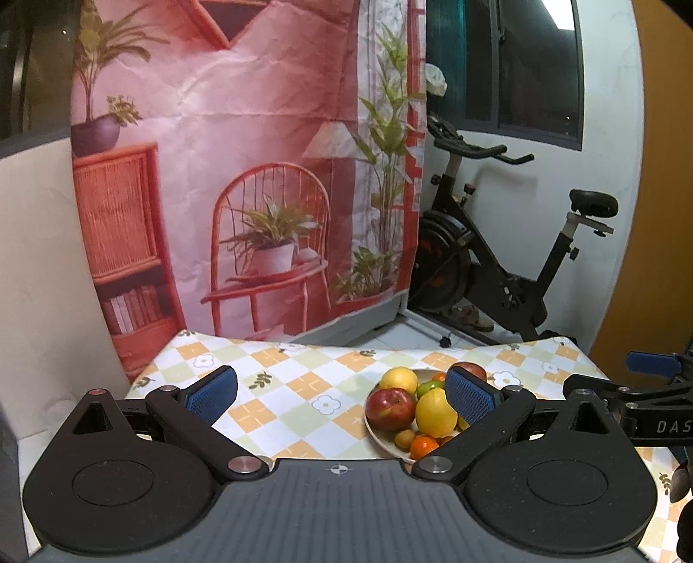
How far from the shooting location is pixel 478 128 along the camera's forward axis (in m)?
1.461

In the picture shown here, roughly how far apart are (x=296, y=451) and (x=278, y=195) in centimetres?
70.7

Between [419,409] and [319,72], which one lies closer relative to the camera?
[419,409]

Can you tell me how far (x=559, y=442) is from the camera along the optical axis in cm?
5.6

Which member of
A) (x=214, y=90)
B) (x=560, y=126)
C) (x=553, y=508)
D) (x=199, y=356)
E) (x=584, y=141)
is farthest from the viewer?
(x=560, y=126)

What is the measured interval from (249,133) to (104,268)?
499 mm

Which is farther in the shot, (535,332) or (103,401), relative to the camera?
(535,332)

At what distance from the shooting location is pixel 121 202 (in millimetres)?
592

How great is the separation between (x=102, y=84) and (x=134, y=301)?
0.537m

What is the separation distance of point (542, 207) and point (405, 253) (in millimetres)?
695

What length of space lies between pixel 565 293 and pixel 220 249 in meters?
1.446

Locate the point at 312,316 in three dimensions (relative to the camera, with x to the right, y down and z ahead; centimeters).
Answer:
(-9.8, 8.2, 114.9)

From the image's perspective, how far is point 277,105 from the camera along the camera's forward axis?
0.767m

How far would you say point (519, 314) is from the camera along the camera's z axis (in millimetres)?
1214

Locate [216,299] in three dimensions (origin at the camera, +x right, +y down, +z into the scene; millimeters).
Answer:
(-349, 17, 870)

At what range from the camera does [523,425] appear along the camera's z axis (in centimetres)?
7.7

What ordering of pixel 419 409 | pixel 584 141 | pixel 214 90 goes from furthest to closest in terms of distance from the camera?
pixel 584 141, pixel 214 90, pixel 419 409

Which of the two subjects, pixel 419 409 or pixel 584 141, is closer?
pixel 419 409

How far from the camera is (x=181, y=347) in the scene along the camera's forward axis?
580 millimetres

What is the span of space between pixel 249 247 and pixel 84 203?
1.559 feet

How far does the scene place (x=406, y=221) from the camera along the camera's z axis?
131.2cm

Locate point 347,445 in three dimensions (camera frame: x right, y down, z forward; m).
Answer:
(0.010, 0.203, 0.399)

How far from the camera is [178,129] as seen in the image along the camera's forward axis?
623 mm
